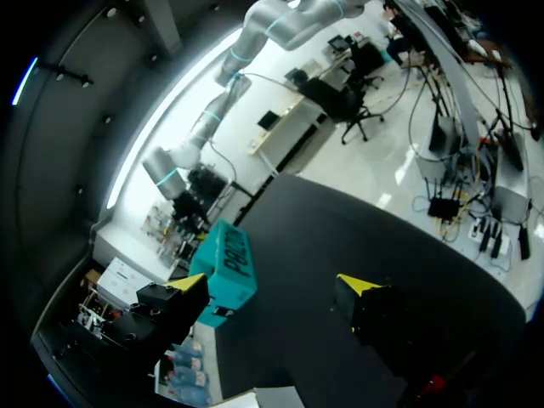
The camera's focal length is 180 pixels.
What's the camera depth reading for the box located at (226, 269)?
0.53 m
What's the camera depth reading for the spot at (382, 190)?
1.26 m
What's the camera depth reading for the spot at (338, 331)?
0.27 m
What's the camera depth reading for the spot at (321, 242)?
0.46 m
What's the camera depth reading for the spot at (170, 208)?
2.99 m
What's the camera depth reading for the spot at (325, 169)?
2.16 m
